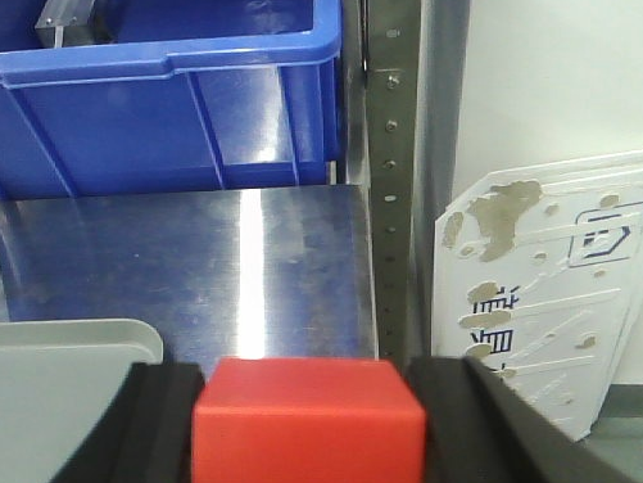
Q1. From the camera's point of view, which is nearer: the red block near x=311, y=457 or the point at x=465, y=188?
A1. red block near x=311, y=457

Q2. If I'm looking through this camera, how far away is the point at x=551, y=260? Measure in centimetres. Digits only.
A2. 88.0

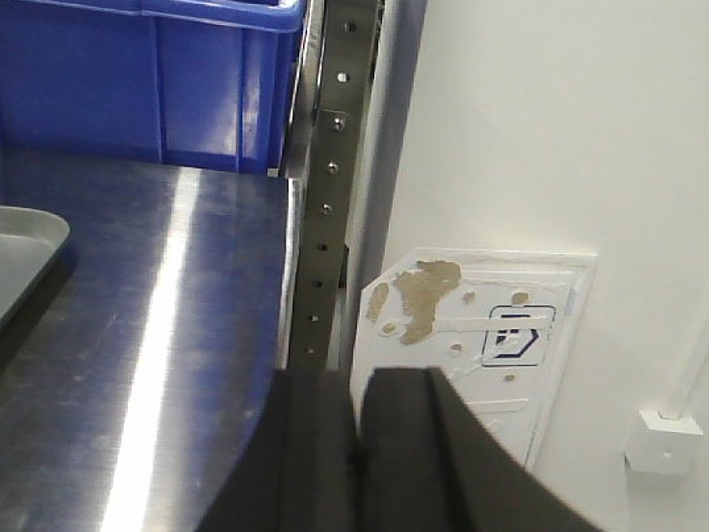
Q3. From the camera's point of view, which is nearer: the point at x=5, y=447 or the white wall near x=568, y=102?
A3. point at x=5, y=447

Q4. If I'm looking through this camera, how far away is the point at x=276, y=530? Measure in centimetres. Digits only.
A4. 7.5

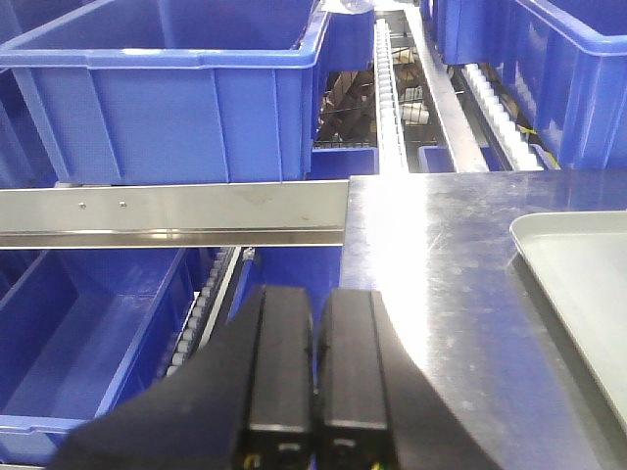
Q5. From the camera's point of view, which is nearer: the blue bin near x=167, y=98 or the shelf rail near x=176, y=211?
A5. blue bin

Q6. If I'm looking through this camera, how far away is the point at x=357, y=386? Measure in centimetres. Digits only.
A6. 8.4

